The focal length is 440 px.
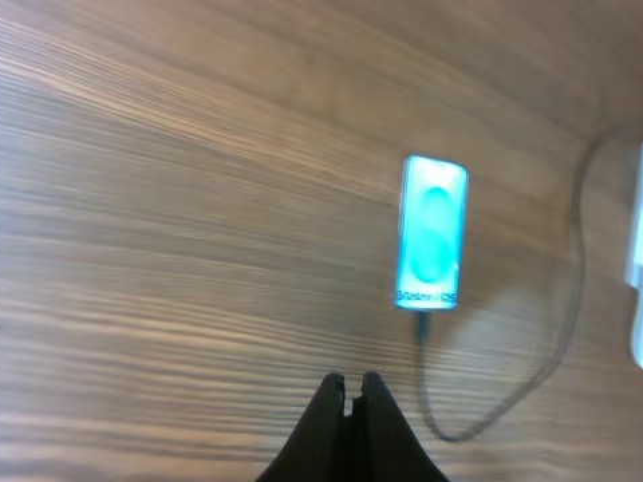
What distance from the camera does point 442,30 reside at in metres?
0.420

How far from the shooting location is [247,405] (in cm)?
35.3

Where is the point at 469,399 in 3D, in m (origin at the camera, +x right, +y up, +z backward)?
(0.158, -0.169, -0.449)

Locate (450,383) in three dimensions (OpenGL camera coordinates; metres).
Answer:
(0.134, -0.147, -0.438)

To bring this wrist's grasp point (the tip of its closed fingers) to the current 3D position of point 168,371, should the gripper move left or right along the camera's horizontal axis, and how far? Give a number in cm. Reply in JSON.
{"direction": "left", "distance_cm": 11.9}

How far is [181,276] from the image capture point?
330 millimetres

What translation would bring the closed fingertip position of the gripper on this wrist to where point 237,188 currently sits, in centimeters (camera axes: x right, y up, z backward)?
(-7.1, 7.5, -24.9)

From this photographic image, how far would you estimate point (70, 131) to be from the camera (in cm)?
29.9

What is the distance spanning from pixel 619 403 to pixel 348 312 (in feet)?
1.479

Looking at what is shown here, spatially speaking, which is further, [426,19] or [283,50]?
[426,19]

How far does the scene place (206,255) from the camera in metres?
0.337

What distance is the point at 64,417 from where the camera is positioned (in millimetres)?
303

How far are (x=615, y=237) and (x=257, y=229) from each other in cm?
48.1

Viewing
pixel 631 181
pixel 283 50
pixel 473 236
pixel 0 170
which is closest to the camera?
pixel 0 170

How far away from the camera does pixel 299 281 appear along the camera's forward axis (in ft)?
1.205

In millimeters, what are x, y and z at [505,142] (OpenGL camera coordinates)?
(201, 108, -458)

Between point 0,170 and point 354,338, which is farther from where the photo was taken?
point 354,338

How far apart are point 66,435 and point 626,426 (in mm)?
666

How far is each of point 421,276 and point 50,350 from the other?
0.978 feet

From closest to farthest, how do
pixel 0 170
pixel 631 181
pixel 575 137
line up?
pixel 0 170 < pixel 575 137 < pixel 631 181

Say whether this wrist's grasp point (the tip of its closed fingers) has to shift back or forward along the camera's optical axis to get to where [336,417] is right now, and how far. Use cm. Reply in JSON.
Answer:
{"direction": "back", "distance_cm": 2.0}

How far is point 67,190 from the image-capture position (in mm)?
300

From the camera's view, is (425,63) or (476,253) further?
(476,253)

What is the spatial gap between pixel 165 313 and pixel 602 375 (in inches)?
21.48

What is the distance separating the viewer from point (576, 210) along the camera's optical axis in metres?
0.511

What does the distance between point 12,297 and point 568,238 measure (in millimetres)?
543

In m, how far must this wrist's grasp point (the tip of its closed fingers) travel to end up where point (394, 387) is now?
0.338
